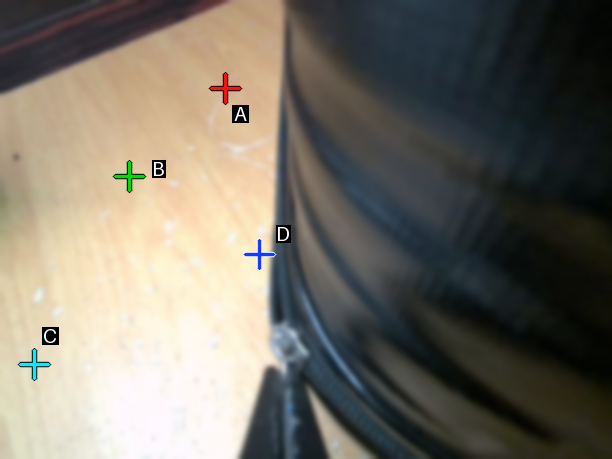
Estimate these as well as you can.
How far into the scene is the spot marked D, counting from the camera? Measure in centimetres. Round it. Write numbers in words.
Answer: twenty-three centimetres
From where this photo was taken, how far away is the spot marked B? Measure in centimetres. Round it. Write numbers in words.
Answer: twenty-seven centimetres
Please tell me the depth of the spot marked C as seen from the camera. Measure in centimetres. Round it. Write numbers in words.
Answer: eighteen centimetres
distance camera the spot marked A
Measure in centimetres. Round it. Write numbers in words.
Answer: thirty-five centimetres
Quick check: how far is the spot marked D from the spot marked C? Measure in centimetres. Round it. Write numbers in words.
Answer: eighteen centimetres
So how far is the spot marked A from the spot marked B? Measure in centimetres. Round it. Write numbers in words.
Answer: sixteen centimetres
